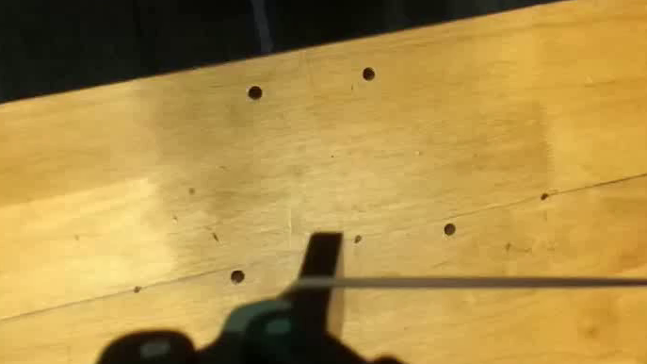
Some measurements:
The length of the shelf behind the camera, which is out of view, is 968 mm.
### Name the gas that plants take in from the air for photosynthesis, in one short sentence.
Plants take in carbon dioxide for photosynthesis.

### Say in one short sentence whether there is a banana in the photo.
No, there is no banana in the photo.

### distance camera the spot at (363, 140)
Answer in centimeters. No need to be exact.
49 cm.

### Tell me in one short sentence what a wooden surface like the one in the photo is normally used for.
It is normally used as a flat top for working on or putting things on.

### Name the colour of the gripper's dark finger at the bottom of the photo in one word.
Black

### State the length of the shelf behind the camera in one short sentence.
The shelf behind the camera is 968 mm long.

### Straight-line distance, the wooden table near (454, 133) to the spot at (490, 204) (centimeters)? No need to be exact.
6 cm.

